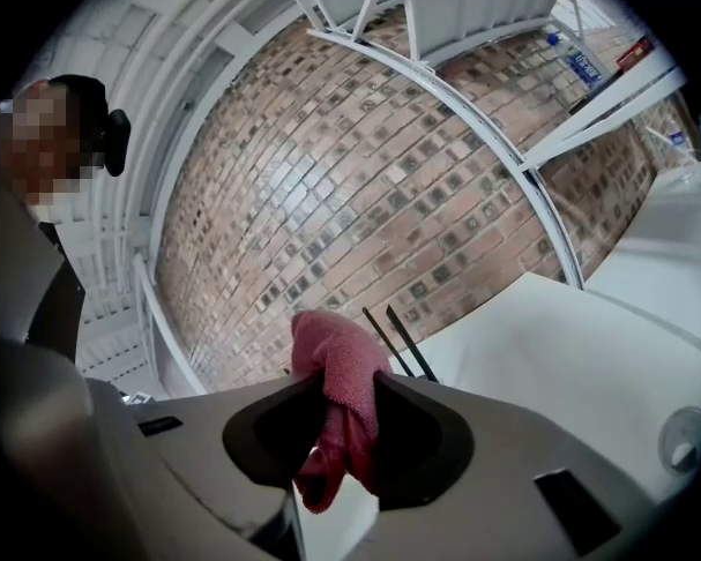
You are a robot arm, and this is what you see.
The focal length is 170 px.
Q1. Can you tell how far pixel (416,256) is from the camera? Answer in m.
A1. 0.494 metres

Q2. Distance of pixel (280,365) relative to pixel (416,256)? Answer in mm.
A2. 795 millimetres

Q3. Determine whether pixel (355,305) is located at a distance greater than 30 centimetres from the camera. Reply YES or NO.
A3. YES

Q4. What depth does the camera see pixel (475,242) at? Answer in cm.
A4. 43.2 centimetres

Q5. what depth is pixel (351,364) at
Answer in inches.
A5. 3.5 inches

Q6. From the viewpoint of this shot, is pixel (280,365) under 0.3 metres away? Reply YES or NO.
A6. NO

